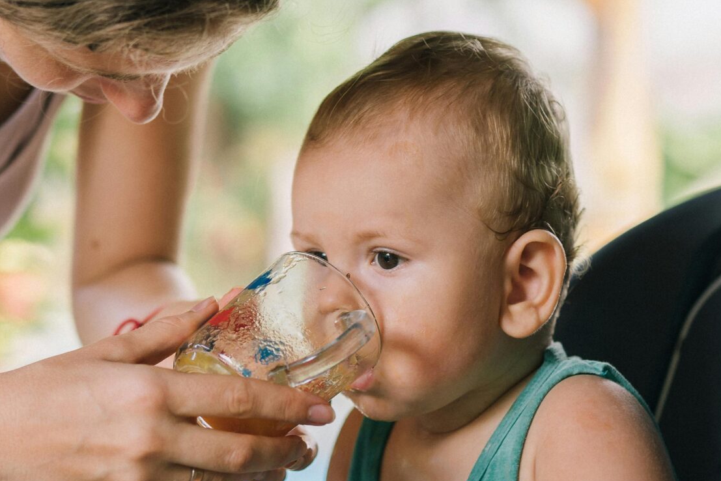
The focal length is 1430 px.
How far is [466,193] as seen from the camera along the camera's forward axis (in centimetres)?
101

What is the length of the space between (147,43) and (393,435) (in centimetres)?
40

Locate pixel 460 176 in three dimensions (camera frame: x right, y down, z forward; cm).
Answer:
(7, -4, 101)

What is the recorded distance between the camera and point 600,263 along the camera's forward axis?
123 cm

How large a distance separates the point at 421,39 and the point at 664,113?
18.8ft

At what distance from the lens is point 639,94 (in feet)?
16.1

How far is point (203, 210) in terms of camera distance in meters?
7.02

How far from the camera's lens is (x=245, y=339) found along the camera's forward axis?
920 mm

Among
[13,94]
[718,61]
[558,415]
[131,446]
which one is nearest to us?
[131,446]

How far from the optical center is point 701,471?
1.13m

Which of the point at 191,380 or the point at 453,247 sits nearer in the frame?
the point at 191,380

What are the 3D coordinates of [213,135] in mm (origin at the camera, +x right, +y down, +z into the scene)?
(-708, -506, 6869)

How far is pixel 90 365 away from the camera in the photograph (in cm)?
76

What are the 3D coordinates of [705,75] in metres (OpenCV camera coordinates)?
(1.51, -0.72, 6.56)

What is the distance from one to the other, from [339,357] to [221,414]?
179mm

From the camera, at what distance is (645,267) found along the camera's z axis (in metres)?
1.21

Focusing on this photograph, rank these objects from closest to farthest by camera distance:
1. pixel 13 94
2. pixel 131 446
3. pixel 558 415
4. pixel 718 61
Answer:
1. pixel 131 446
2. pixel 558 415
3. pixel 13 94
4. pixel 718 61

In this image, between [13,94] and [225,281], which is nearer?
[13,94]

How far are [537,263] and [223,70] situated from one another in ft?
18.6

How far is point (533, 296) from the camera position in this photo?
103 cm

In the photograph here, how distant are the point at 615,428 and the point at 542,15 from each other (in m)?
5.77

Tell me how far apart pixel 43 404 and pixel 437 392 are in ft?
1.15

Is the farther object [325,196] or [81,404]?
[325,196]
